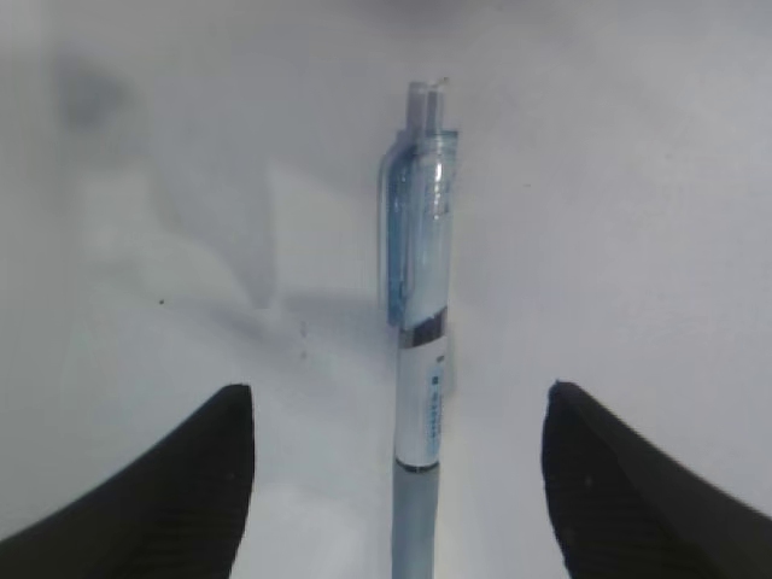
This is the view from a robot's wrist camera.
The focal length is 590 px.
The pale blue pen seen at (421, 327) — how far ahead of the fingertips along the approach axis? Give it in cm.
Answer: 2.8 cm
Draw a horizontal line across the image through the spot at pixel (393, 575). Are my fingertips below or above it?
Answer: above
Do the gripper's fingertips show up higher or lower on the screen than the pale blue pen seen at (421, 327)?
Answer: lower
